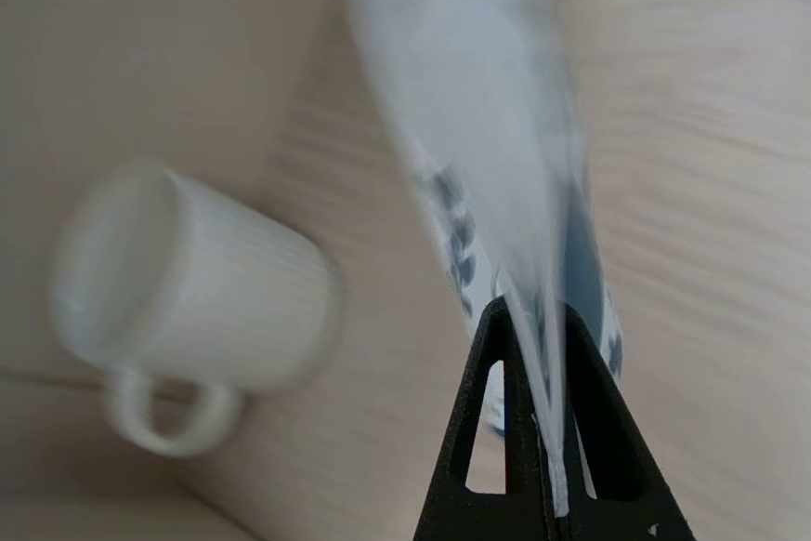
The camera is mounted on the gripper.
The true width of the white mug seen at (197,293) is 5.0 inches.
